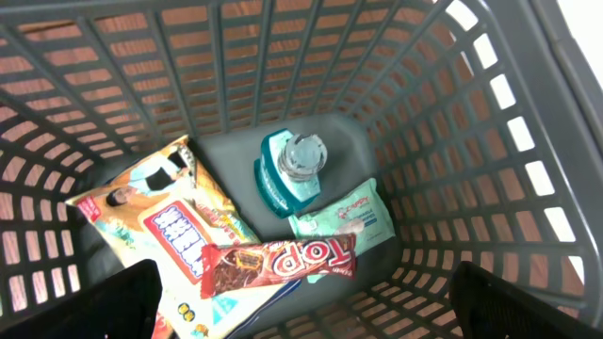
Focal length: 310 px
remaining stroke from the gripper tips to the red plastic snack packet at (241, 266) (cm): 16.3
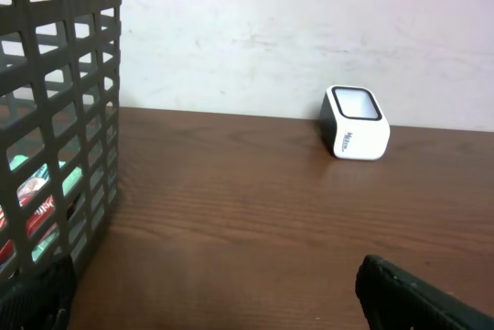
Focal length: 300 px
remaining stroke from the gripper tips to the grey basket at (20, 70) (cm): 6.7
